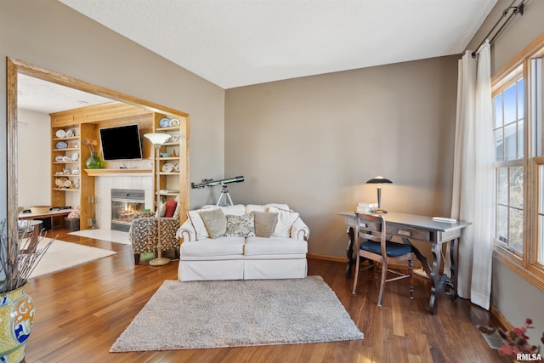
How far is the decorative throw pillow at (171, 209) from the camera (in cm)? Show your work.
Edge pixels: (172, 199), (167, 217)
Actual size ≈ 32.3 cm
Size in pixels = sqrt((172 - 167)^2 + (217 - 199)^2) = 19 px
Focal length ≈ 240 px
Distance from the camera = focal length * actual size / size in pixels = 240 * 32.3 / 19 = 408.0 cm
